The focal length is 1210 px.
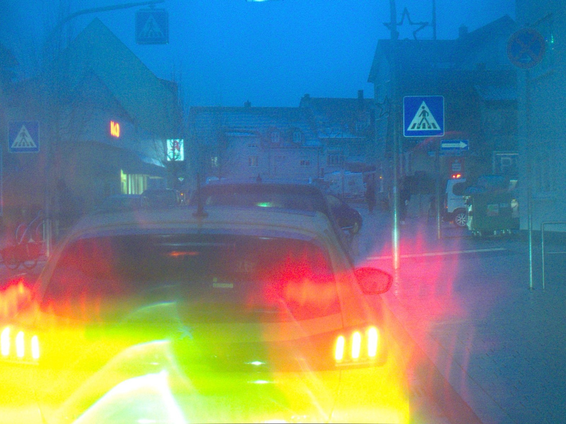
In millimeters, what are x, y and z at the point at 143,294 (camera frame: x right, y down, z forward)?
(-516, 305, 4476)

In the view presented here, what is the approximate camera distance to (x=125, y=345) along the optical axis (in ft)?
14.1

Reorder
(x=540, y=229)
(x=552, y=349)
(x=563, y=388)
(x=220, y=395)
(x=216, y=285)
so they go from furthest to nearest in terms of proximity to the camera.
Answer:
(x=540, y=229), (x=552, y=349), (x=563, y=388), (x=216, y=285), (x=220, y=395)

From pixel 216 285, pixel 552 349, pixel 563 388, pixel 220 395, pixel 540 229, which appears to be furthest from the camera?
pixel 540 229

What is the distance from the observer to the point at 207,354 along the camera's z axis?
427 centimetres

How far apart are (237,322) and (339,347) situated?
0.38m

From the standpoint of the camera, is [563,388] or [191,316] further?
[563,388]

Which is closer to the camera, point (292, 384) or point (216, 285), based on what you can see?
point (292, 384)

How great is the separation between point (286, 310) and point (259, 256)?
1.39 feet

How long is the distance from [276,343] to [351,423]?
40cm

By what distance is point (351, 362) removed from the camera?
14.5ft

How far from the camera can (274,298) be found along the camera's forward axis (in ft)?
14.6

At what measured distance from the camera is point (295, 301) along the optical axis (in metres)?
4.43

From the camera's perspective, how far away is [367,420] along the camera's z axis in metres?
4.34

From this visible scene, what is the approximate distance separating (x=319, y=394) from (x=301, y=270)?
1.82ft

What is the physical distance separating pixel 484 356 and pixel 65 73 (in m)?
19.8

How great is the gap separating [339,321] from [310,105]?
1800 cm

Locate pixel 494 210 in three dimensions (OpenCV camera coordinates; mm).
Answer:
(5778, -47, 33136)

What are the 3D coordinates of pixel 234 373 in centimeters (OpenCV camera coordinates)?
(-17, 56, 425)

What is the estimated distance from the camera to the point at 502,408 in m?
8.30

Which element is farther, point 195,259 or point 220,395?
point 195,259

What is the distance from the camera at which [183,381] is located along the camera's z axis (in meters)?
4.24

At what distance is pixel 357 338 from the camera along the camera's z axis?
4.45 m
